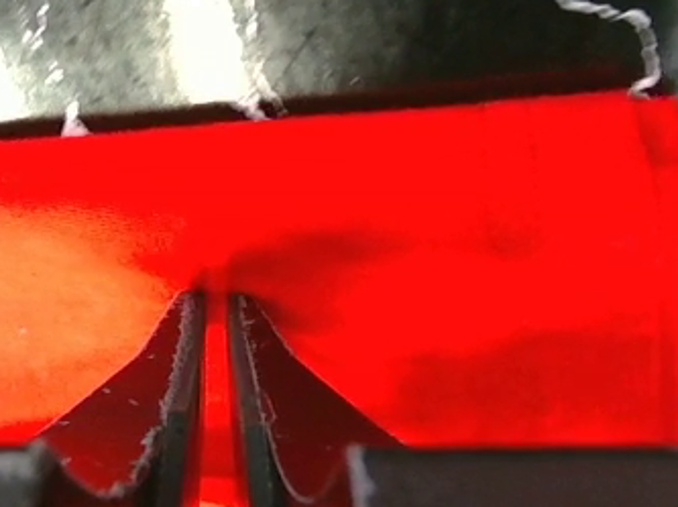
The z-distance from the camera to the red cloth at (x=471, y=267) is 13 centimetres.
Lining my fingers up with the red cloth takes a sideways move of 4 centimetres right.
